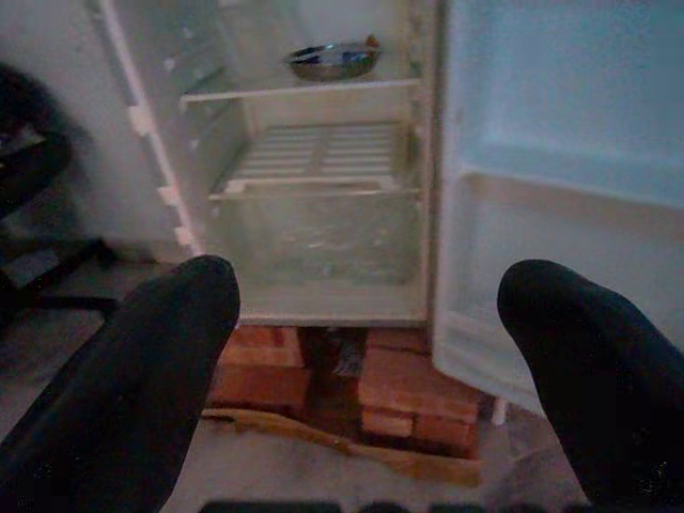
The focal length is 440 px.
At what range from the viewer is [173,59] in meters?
0.67

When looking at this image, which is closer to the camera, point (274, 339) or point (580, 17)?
point (580, 17)

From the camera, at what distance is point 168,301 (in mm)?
76

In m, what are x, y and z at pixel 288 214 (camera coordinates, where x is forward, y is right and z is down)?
(0.822, -0.103, -0.080)

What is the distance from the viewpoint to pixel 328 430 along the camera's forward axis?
0.88 meters

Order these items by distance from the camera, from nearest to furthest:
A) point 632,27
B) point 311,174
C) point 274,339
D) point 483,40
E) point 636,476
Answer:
point 636,476
point 632,27
point 483,40
point 311,174
point 274,339

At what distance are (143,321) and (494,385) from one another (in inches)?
24.38

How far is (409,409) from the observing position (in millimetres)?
767

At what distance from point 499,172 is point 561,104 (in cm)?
8.7

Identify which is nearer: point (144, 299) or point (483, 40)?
point (144, 299)

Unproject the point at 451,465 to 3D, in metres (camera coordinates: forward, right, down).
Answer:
(0.780, 0.194, 0.372)

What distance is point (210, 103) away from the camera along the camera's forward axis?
0.78 m

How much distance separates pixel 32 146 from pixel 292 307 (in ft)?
2.45

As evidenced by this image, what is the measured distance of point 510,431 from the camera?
0.86 metres

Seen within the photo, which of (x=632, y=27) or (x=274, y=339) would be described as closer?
(x=632, y=27)

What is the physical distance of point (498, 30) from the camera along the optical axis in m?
0.42

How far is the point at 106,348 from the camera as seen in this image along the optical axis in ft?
0.21

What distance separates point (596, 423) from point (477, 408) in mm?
723

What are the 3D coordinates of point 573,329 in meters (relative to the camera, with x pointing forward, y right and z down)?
(0.078, 0.041, 0.013)

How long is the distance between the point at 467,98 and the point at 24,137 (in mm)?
1072

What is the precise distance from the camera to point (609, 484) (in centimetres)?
6.7

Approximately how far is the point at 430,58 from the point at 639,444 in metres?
0.52

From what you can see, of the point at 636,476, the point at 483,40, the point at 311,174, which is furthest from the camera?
the point at 311,174
